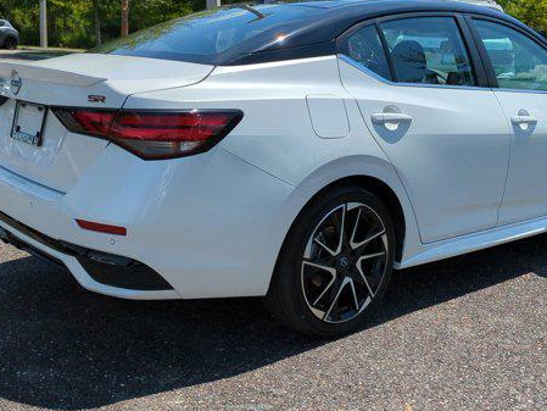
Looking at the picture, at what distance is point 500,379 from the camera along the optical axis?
3212 millimetres

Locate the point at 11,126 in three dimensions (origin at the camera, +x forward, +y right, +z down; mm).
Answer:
(3619, -1268, -385)

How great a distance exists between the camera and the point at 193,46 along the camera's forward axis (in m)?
3.58

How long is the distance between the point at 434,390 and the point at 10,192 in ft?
6.87

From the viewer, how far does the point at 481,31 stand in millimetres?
4232

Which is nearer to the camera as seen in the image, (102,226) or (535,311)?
(102,226)

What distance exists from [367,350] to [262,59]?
144cm

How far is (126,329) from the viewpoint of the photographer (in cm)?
367

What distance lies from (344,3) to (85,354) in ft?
7.23

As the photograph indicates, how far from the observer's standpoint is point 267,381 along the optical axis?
319cm

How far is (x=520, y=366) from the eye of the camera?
10.9 feet

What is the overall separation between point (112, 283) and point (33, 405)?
0.55m

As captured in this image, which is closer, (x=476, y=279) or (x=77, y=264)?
(x=77, y=264)

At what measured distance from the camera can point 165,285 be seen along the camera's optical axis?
305 cm

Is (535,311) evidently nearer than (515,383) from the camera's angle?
No

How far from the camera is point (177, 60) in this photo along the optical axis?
3451mm

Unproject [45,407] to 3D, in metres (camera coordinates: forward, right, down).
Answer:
(2.92, -0.88, 0.78)

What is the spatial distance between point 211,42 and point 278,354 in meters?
1.52

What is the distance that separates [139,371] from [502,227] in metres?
2.26

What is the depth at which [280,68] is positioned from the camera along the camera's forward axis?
129 inches

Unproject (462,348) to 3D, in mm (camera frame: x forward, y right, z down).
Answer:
(3520, 903, 681)
